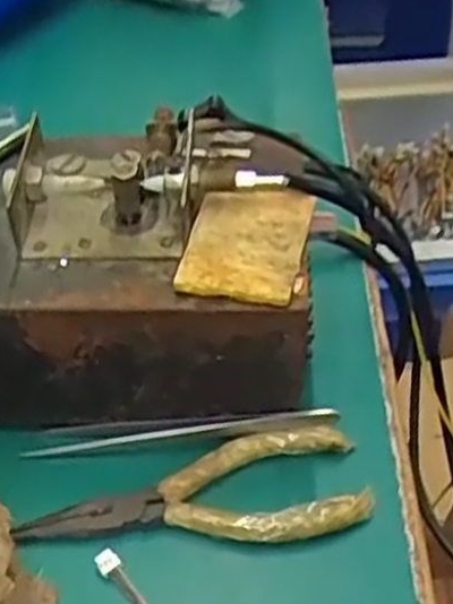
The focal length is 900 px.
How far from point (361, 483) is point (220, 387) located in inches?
2.64

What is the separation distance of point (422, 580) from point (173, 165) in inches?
6.93

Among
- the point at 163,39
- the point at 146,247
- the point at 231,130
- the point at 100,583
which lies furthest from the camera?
the point at 163,39

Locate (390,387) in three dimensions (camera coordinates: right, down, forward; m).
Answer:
(0.068, 0.036, 0.382)

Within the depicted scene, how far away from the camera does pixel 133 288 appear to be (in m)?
0.326

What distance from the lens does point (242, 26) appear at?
0.628m

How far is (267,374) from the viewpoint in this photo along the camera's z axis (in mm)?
340

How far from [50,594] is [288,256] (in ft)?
0.484

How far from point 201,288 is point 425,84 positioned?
101.8cm

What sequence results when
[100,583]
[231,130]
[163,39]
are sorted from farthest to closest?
[163,39] > [231,130] > [100,583]

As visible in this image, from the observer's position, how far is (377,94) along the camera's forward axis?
1299 mm

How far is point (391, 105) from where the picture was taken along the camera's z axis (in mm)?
1325

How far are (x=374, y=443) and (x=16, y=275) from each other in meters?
0.155

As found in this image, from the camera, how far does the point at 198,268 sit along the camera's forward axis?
1.066 ft

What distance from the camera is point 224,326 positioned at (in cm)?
32.3

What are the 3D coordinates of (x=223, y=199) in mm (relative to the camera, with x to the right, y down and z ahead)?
(-2, -38, 352)

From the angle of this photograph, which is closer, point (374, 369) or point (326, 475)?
point (326, 475)

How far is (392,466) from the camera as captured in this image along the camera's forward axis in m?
0.355

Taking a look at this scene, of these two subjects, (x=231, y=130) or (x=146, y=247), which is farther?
(x=231, y=130)

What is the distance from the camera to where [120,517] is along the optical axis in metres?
0.327

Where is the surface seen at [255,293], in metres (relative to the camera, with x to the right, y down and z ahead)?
(0.010, -0.002, 0.318)

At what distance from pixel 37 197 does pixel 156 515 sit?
0.423 ft

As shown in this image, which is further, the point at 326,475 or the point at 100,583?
the point at 326,475
